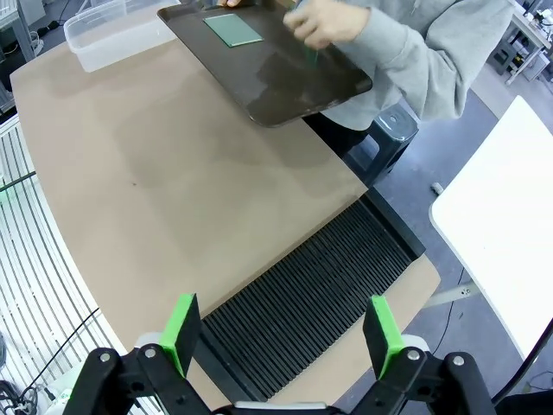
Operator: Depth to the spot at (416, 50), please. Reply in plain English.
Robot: It's roughly 40.6 cm from the lens.
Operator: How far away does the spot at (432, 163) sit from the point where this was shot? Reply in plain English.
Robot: About 193.0 cm from the camera.
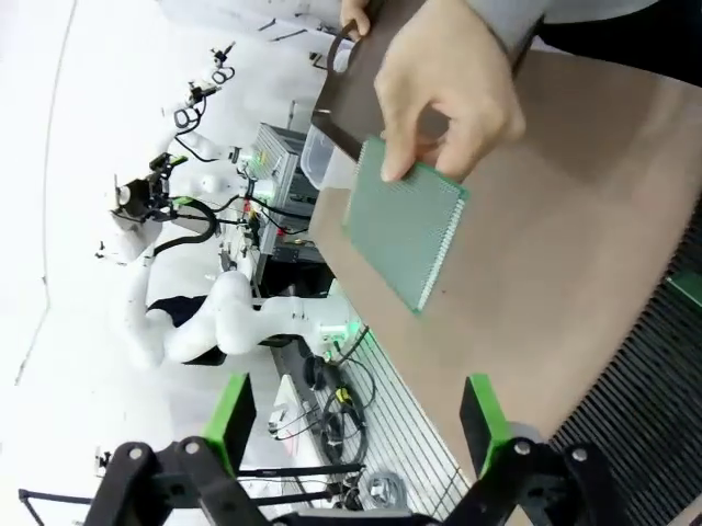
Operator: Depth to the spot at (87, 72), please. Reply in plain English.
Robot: It's roughly 215.3 cm from the lens.
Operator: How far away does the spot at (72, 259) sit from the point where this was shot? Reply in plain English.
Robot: About 286.7 cm from the camera.
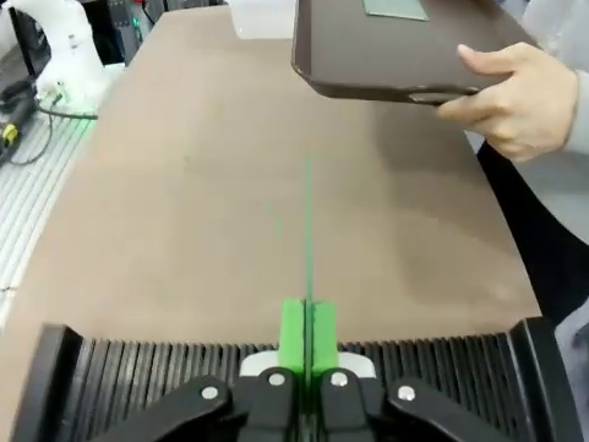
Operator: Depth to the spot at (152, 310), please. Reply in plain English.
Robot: It's roughly 43.6 cm from the lens.
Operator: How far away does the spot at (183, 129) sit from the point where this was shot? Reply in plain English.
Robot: About 65.2 cm from the camera.
